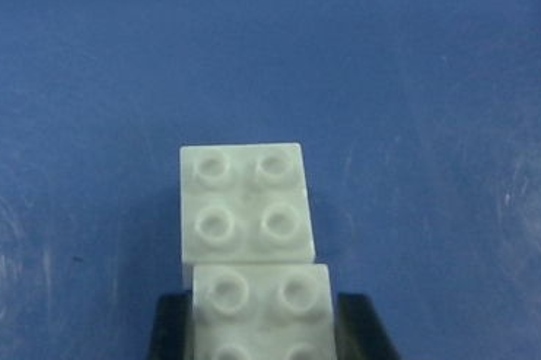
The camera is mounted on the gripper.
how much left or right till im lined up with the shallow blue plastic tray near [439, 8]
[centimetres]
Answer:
right by 7 centimetres
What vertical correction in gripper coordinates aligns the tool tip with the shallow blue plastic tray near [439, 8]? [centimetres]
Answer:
up by 8 centimetres
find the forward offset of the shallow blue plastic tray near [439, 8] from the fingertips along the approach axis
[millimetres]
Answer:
85 millimetres
